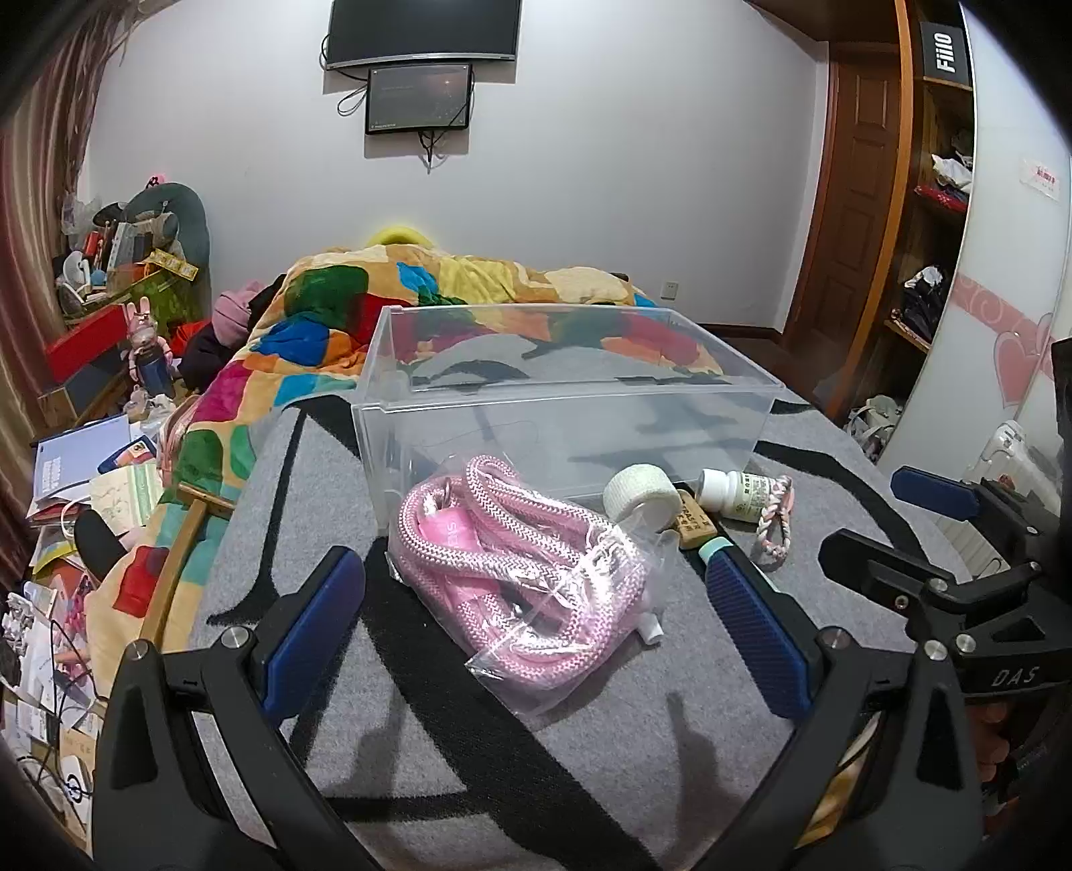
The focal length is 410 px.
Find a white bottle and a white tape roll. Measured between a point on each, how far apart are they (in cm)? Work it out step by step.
White bottle: at (731, 494), depth ≈ 22.1 cm
White tape roll: at (645, 485), depth ≈ 20.1 cm
Offset in the image plane ≈ 6.0 cm
Depth offset = 22.1 − 20.1 = 2.0 cm
Total distance = √(offset in the image plane² + depth offset²) = √(6.0² + 2.0²) = 6.3 cm
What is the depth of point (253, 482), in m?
0.227
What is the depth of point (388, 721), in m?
0.123
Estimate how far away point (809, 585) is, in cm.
18.6
